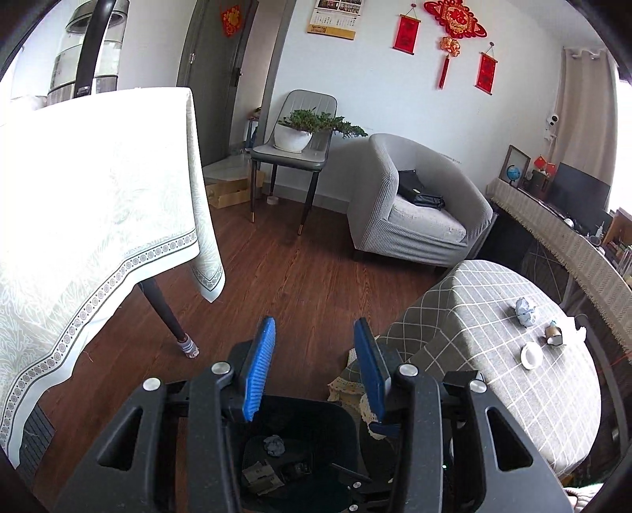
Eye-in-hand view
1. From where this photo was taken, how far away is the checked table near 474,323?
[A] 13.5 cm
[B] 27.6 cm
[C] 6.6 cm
[B]
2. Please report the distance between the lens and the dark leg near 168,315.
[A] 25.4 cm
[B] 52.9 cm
[B]
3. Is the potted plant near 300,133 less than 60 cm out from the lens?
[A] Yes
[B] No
[B]
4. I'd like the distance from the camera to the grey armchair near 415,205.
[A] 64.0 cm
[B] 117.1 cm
[B]
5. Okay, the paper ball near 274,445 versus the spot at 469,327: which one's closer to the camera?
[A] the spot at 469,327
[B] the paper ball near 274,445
[A]
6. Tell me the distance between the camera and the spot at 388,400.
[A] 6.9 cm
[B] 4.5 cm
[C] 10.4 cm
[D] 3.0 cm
[A]
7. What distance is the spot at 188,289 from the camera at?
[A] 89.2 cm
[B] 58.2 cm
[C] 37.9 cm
[A]
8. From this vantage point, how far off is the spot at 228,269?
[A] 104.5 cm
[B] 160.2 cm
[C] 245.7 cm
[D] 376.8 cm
[A]
